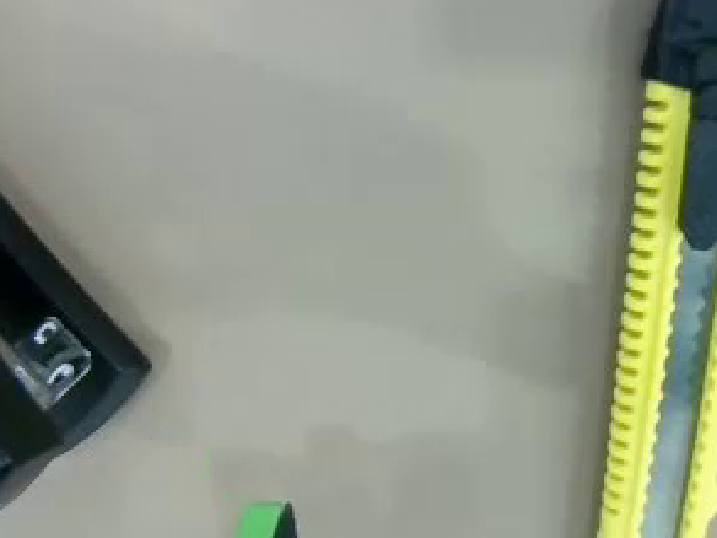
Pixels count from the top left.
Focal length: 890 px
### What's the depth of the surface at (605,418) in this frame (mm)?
177mm

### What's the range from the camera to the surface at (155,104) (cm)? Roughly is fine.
16cm

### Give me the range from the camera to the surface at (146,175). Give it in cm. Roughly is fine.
17cm

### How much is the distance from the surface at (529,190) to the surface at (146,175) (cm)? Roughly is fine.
7cm

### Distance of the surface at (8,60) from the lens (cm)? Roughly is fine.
16cm

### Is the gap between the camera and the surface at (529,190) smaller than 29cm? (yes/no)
yes

